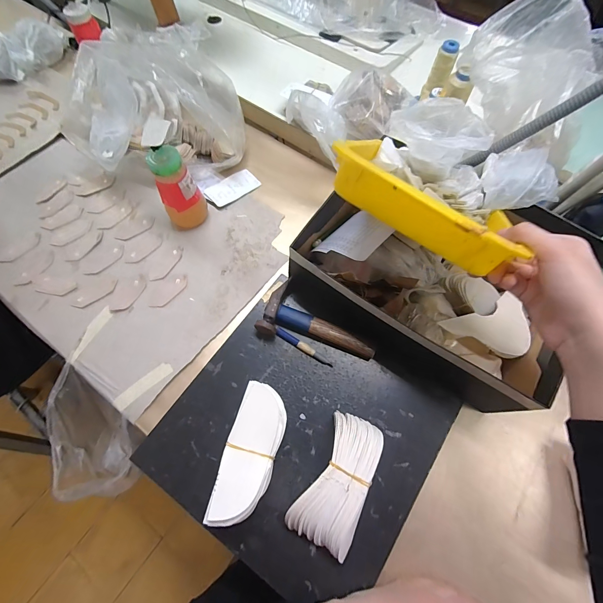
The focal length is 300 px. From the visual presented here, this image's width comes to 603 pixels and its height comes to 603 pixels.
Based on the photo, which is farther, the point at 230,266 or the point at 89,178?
the point at 89,178

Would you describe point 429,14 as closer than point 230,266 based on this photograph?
No

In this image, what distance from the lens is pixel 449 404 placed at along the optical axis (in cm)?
39.3

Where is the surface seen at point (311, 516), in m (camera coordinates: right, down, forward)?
(0.010, 0.222, 0.313)

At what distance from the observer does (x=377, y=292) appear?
422 millimetres

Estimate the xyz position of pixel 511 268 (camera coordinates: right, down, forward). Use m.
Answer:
(0.197, -0.031, 0.285)

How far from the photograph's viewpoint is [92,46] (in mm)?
497

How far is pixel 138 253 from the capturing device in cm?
49.9

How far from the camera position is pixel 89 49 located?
1.624 ft

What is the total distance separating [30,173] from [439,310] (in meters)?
0.74

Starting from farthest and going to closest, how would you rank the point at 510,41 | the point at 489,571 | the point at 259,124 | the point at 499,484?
the point at 259,124
the point at 510,41
the point at 499,484
the point at 489,571

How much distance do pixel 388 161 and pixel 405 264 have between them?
13.5 cm

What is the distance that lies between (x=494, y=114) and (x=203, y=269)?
47.1 centimetres

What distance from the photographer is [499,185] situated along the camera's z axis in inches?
14.75

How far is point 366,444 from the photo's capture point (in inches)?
13.17

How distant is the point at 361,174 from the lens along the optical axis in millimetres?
266

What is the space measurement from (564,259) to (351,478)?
0.28 m

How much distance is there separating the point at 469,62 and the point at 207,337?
563 mm

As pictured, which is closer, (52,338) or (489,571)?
(489,571)

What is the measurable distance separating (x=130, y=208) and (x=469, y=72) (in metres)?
0.58

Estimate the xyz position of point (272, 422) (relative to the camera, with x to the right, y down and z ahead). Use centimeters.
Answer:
(-3.2, 13.5, 33.7)

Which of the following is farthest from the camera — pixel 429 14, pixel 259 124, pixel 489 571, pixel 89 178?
pixel 429 14

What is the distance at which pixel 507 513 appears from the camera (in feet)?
1.21
